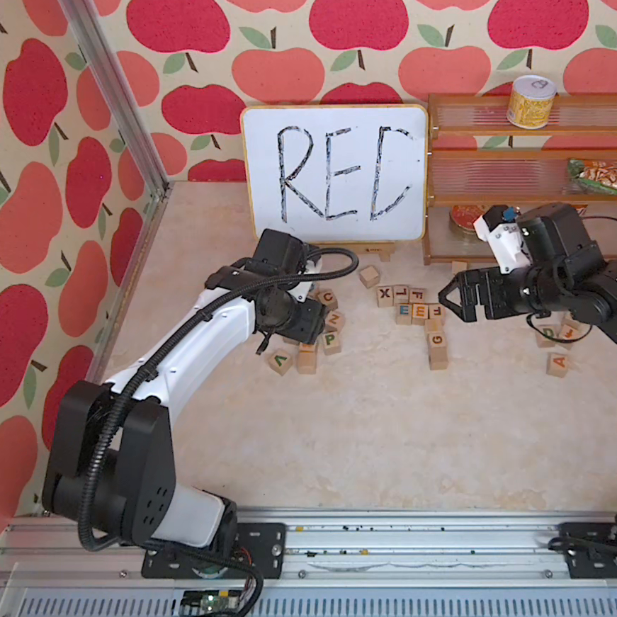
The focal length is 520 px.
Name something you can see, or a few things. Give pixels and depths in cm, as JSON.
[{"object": "green snack bag", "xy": [606, 176], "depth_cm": 95.5}]
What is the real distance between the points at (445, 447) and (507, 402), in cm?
13.4
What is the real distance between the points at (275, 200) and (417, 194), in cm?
27.9
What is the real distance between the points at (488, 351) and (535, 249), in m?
0.415
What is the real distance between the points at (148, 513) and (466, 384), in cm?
59.2
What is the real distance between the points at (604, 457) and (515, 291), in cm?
39.8
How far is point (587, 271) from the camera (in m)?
0.570
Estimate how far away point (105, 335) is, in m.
1.033
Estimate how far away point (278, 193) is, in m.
1.011
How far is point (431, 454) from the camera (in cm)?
84.3
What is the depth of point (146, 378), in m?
0.472
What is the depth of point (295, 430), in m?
0.871
